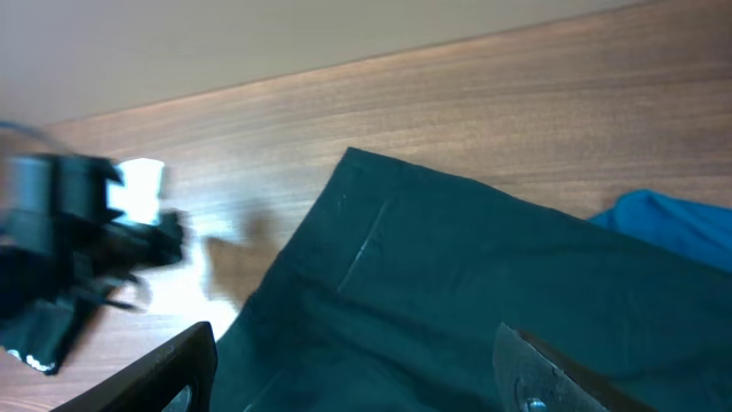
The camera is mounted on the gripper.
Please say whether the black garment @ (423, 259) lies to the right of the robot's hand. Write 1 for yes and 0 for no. 1
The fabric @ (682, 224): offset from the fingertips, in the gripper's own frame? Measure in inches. Right by 12.2in; down by 3.7in; forward by 9.8in.
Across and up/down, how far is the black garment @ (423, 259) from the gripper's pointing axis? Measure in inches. Right by 2.8in; down by 6.7in.
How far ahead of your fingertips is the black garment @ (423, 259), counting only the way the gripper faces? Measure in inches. 11.8in.
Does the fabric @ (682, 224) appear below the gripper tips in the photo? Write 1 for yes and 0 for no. 0.
